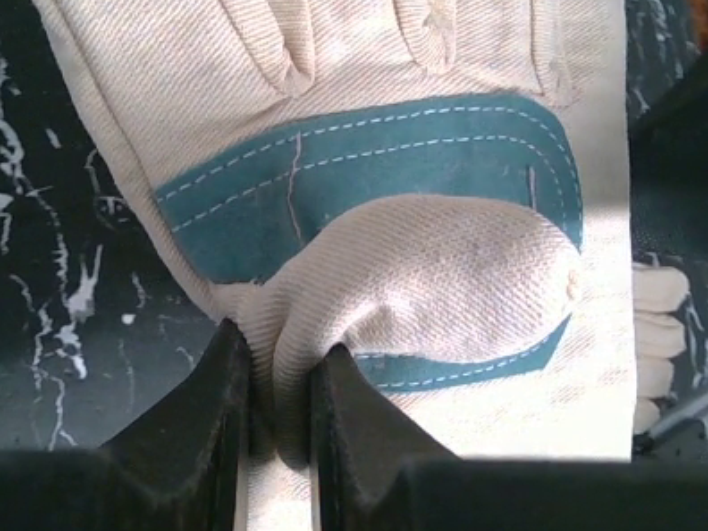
the point at <608, 252> depth from viewpoint: 7 inches.
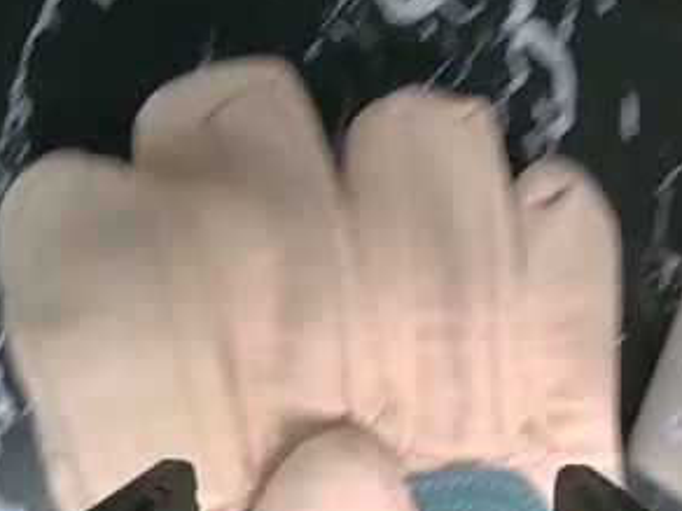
the point at <388, 113> depth from viewpoint: 8 inches.
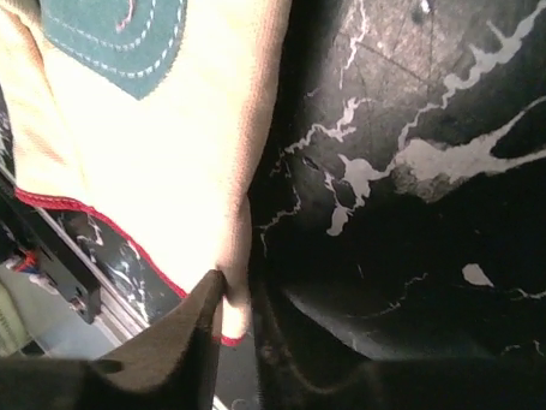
the point at <472, 90> depth from viewpoint: 3 inches.
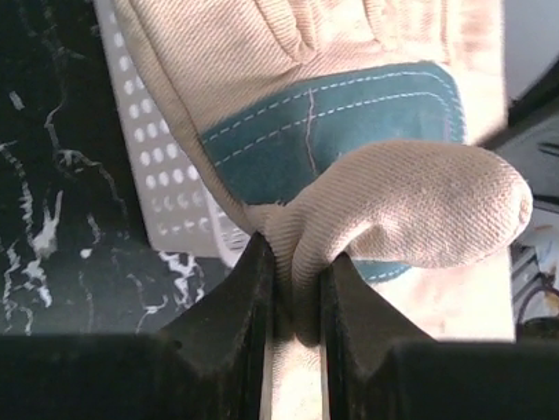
the point at <464, 245> depth from viewpoint: 5 inches.
